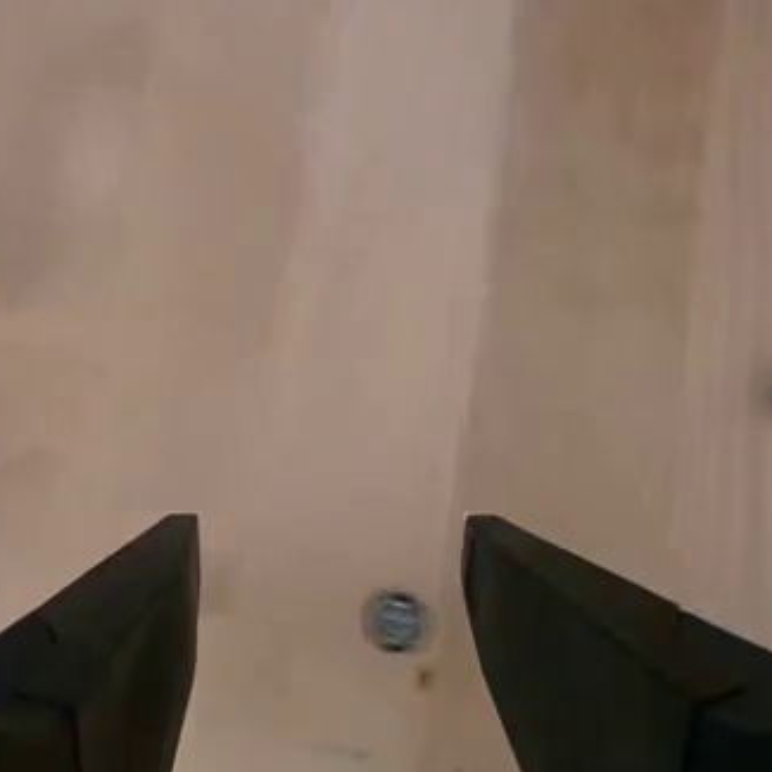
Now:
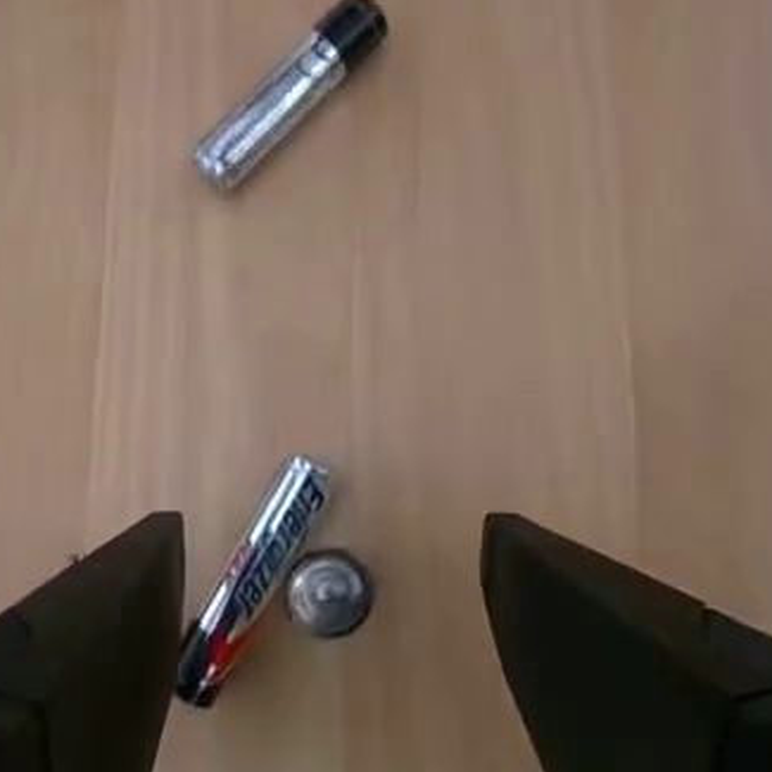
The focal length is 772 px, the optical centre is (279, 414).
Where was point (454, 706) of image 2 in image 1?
out of view
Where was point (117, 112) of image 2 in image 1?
[697, 324]
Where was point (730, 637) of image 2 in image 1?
on the gripper
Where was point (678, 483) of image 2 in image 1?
out of view
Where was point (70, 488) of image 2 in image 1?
hidden
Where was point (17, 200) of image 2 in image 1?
[603, 385]
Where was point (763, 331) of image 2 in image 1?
out of view
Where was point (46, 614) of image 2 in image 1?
on the gripper
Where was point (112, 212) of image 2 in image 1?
[690, 412]
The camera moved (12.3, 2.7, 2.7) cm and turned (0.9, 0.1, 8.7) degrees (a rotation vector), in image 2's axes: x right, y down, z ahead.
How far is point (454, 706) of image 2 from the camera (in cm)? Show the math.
Same point in image 1: out of view, so can't triangulate
Estimated depth ≈ 12.2 cm
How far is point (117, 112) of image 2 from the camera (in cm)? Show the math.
Same point in image 1: (697, 324)
Lens distortion: small
Corrected for the turn = (697, 324) rotated by (-0.9, -0.1, -8.7) degrees = (677, 274)
Parallax in x = 677 − 117 = 560 px
Pixels from centre = 677 − 279 = 398 px
Depth = (focal length × move right − pixels from centre × move ahead) / parallax = (772 × 12.3 − 398 × 2.7) / 560 = (9495.6 − 1074.6) / 560 = 8421 / 560 = 15.0 cm
